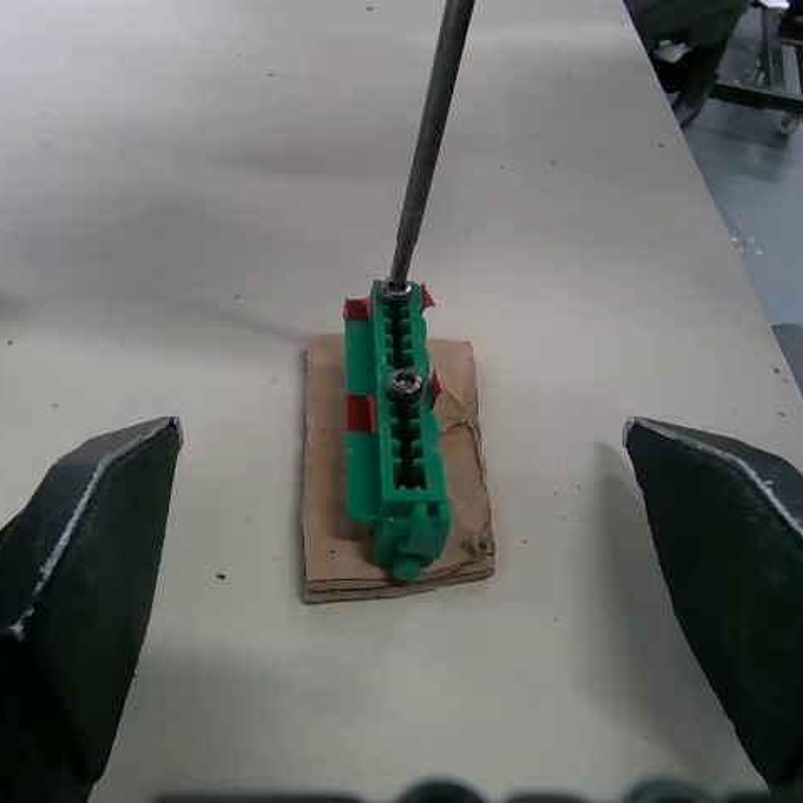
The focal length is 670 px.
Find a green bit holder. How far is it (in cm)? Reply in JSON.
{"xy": [395, 477], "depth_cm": 8.7}
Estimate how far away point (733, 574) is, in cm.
7.4
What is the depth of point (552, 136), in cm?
17.9
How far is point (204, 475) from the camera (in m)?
0.102
